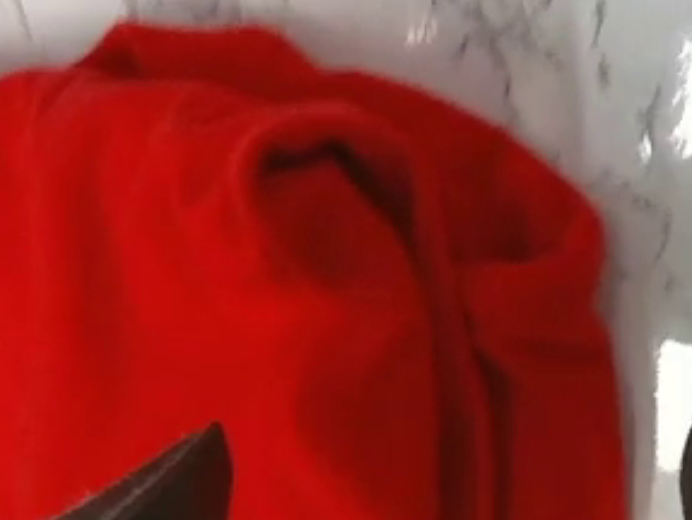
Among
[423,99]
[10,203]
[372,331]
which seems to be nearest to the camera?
[372,331]

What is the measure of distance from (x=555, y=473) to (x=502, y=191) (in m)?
0.05

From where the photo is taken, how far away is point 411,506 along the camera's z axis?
0.458 ft

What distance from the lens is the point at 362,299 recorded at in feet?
0.43

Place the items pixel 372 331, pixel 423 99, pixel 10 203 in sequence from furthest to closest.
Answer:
pixel 10 203 > pixel 423 99 > pixel 372 331

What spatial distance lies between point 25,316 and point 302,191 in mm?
106

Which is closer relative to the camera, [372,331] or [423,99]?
[372,331]

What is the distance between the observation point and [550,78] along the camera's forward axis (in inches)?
5.62

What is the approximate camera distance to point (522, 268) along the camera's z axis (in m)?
0.14

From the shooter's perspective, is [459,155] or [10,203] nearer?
[459,155]

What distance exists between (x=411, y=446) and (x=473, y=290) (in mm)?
25

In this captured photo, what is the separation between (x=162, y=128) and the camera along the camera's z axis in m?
0.16

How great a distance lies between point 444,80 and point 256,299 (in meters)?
0.05

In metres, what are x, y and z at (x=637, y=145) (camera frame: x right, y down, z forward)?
(0.043, -0.017, 0.136)

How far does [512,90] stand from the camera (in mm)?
148

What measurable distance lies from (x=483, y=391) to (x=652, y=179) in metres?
0.04

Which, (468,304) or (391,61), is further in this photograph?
(391,61)

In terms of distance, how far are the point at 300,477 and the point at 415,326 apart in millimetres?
30

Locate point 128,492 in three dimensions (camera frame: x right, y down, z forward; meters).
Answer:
(-0.027, 0.029, 0.119)

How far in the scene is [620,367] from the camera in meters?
0.15

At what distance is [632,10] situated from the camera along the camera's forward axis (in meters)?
0.13

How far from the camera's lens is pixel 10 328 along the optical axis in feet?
0.74

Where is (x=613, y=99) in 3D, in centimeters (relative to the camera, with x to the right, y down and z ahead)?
(3.9, -2.4, 13.7)
